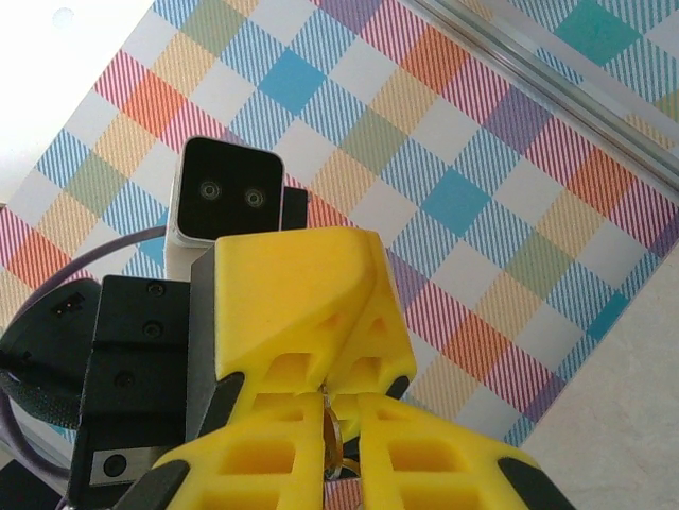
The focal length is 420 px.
- Depth of the spot at pixel (242, 360) from the viewer? A rough figure will do.
- 3 inches
- Camera distance of the spot at pixel (193, 310)? A rough figure will do.
- 5 inches
- Work out which of the spot at pixel (51, 375) and the spot at pixel (467, 384) is closer to the camera.
- the spot at pixel (51, 375)
- What's the 3D distance the spot at pixel (242, 360) to the spot at pixel (467, 384)? A rough figure will do.
- 27 inches
